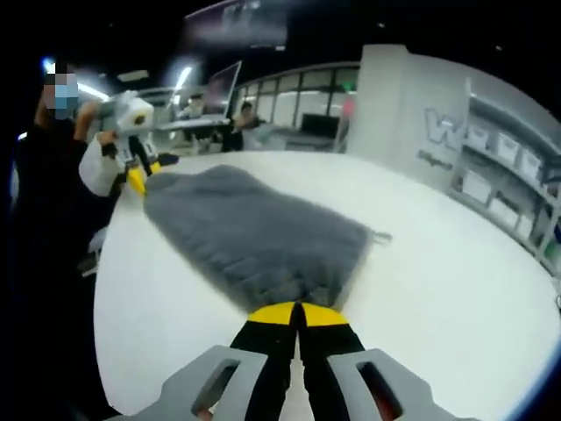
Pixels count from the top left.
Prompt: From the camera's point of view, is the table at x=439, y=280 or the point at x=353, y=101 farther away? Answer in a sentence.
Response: Of the point at x=353, y=101 and the table at x=439, y=280, the camera is farther from the point at x=353, y=101.

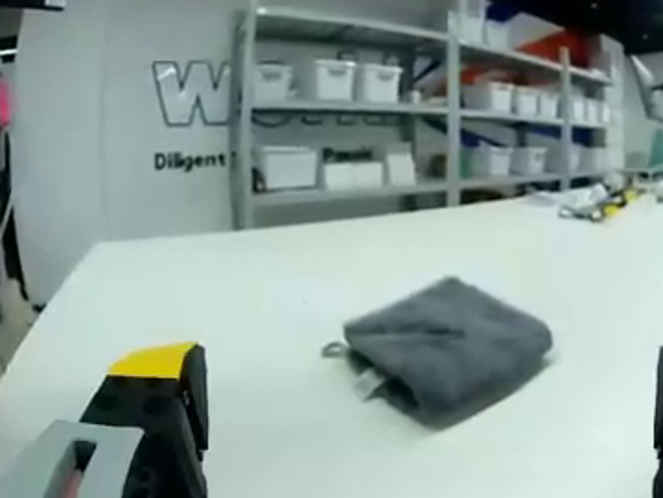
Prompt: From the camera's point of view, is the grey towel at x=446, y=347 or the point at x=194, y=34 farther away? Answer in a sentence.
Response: Of the point at x=194, y=34 and the grey towel at x=446, y=347, the camera is farther from the point at x=194, y=34.

